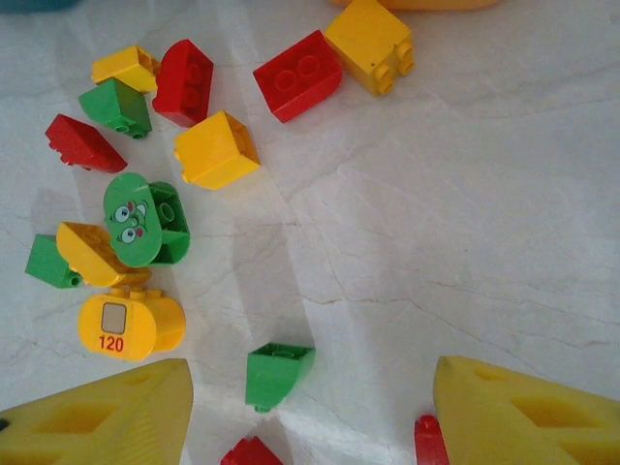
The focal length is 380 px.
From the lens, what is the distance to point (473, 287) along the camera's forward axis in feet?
0.692

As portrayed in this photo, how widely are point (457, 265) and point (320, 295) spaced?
82mm

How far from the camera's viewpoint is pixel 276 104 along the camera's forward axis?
0.228 meters

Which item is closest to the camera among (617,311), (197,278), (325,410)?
(617,311)

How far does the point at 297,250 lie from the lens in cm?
24.2

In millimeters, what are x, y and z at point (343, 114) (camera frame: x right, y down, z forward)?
(24, -75, 240)

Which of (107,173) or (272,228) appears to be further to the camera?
(107,173)

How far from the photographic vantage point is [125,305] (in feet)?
0.788

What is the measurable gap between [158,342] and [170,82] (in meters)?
0.165

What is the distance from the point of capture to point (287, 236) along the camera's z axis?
0.245 metres

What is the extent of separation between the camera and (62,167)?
0.306 metres

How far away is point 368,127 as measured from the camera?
23.5 centimetres

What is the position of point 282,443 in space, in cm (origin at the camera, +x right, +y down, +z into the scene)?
(-1.4, 13.1, 23.7)

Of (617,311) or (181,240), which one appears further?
(181,240)

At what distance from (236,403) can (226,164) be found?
15.4 centimetres

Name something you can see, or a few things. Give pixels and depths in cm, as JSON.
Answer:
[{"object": "small green lego", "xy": [276, 372], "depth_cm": 20.7}]

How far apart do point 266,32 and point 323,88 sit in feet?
0.237

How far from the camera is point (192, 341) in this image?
0.854 feet
